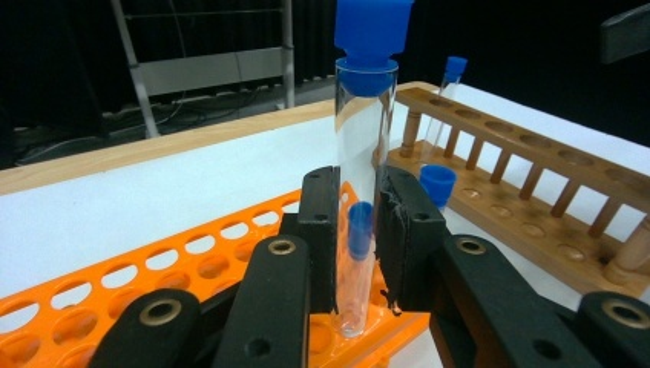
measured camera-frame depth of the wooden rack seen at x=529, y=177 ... 301 mm
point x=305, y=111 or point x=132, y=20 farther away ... point x=132, y=20
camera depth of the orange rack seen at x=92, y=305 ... 166 mm
